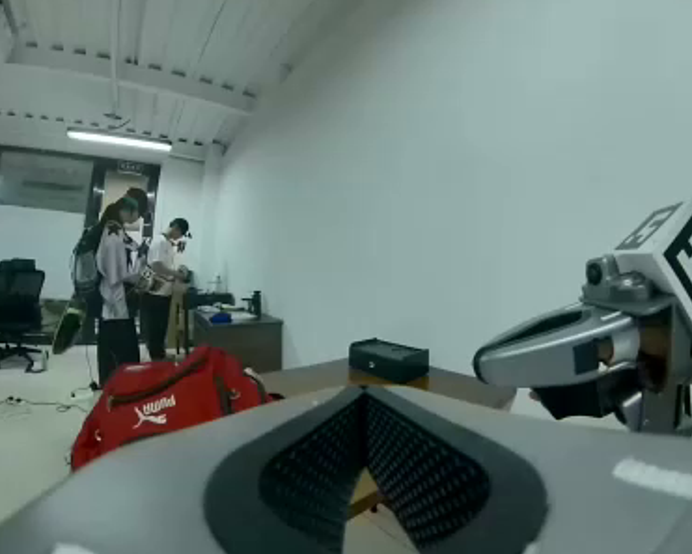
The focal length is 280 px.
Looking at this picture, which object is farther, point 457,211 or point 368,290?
point 368,290

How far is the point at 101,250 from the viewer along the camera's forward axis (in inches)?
57.82

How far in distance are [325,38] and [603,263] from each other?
2.189 metres

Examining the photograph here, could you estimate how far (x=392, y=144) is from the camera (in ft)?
3.758

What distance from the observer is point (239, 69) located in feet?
6.864

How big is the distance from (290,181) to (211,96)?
1489 millimetres

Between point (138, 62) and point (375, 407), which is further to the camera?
point (138, 62)

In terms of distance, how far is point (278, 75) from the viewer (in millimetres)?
2076

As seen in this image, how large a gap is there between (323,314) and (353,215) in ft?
1.838

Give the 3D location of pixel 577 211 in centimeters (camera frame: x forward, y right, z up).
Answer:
(63.6, 64.2, 17.2)

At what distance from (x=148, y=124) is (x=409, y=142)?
3482mm

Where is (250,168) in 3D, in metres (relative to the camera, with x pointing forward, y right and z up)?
(2.424, -0.886, 0.995)

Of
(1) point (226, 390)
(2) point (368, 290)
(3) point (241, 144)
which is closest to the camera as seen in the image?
(1) point (226, 390)

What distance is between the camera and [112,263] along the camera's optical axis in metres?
1.506

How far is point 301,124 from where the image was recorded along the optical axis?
175.8cm

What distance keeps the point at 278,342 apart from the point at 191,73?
2.531 meters

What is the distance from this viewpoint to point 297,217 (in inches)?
68.79

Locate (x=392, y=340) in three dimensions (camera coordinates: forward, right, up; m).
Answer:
(1.158, 0.194, -0.267)

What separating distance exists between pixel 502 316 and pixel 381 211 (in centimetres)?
66.2

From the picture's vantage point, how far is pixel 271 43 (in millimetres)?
1803

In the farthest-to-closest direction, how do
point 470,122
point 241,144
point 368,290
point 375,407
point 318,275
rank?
1. point 241,144
2. point 318,275
3. point 368,290
4. point 470,122
5. point 375,407

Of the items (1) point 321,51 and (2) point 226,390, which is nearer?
(2) point 226,390

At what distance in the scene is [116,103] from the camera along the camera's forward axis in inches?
84.35
